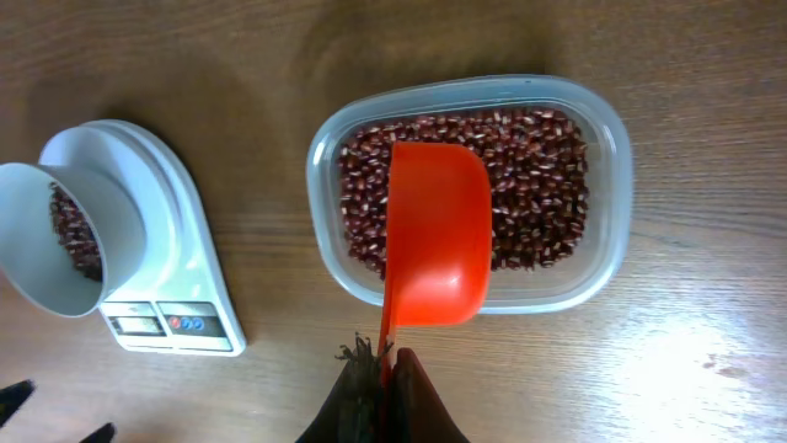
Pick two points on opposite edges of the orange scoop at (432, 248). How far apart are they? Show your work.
Physical size: about 2.6 cm
Opposite edges: (387, 246), (489, 252)
Apparent size = sqrt((489 - 387)^2 + (252 - 246)^2) = 102 px
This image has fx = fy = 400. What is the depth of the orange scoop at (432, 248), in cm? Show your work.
Distance = focal length * physical size / apparent size = 400 * 2.6 / 102 = 10.2 cm
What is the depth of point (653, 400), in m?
0.280
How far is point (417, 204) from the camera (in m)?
0.100
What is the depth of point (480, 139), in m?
0.222
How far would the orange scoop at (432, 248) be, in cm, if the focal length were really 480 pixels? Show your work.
Distance = focal length * physical size / apparent size = 480 * 2.6 / 102 = 12.2 cm
